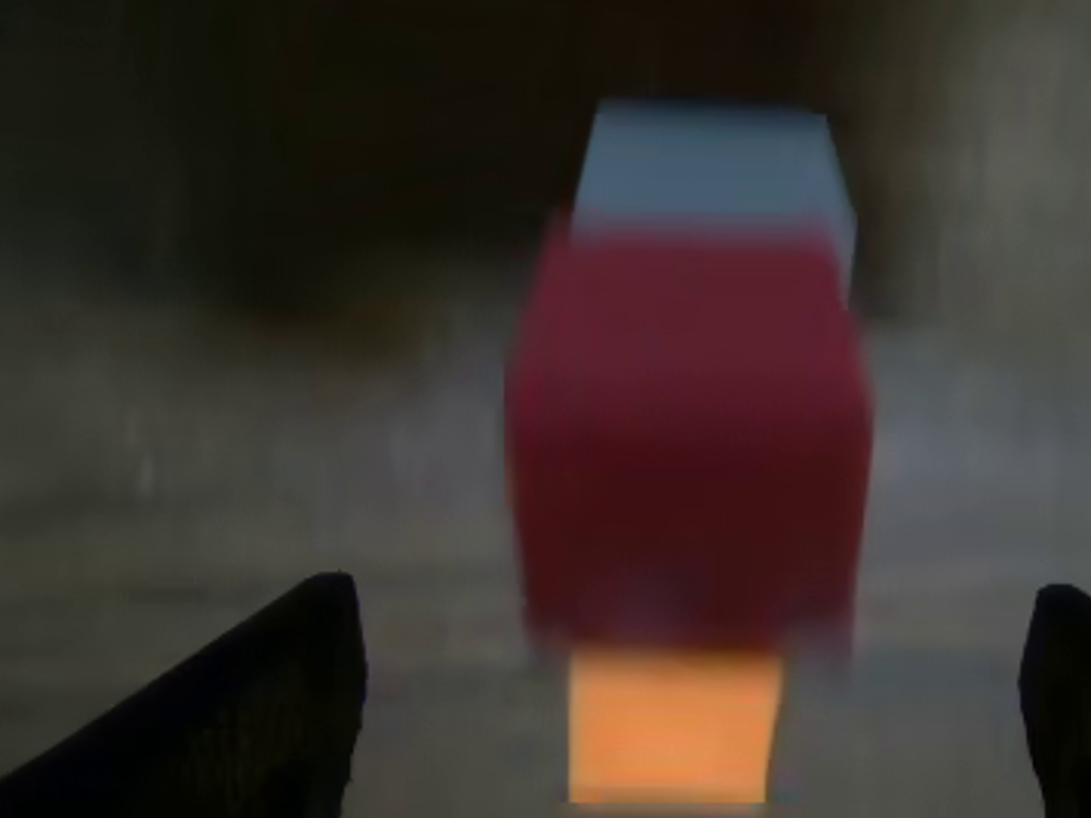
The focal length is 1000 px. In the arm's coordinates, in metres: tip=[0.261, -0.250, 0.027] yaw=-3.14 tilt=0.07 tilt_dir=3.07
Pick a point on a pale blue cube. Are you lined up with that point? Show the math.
Pale blue cube: pixel (708, 167)
Going straight down, the gripper lands at: (678, 407)
Error right in the picture ≈ 0.003 m
Error up in the picture ≈ 0.041 m
Picture right, in the arm's axes = (cos(yaw), sin(yaw)) = (cos(-3.14), sin(-3.14)) = (-1.000, -0.002)
Picture up, in the arm's axes = (-sin(yaw), cos(yaw)) = (0.002, -1.000)
Move = error right * picture right + error up * picture up = 0.003 * (-1.000, -0.002) + 0.041 * (0.002, -1.000) = (-0.003, -0.041) m
New position = tip + move = (0.261, -0.250) + (-0.003, -0.041) = (0.258, -0.291) m
Distance to move = sqrt((-0.003)^2 + (-0.041)^2) = 0.041 m
Lined up (within 0.02 m)? 0.041 >= 0.02, so no
